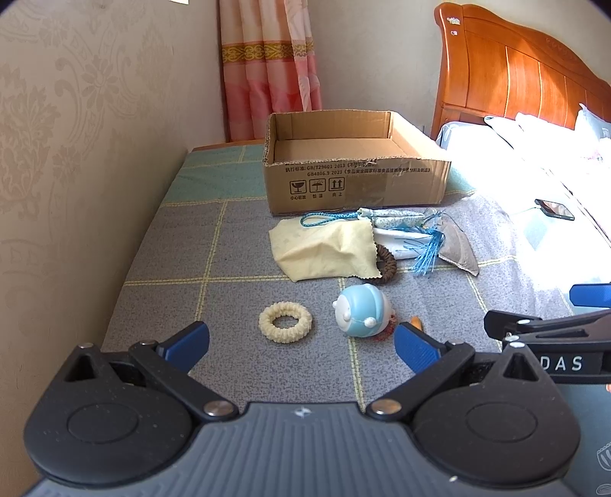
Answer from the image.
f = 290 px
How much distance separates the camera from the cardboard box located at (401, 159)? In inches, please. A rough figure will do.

13 inches

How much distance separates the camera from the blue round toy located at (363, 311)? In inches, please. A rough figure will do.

9 inches

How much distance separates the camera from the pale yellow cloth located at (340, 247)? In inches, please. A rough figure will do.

11 inches

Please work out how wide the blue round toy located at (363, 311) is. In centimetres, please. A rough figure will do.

5 centimetres

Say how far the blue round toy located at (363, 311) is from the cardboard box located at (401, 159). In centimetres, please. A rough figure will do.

21 centimetres

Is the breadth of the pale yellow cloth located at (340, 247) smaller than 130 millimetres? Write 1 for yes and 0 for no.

1

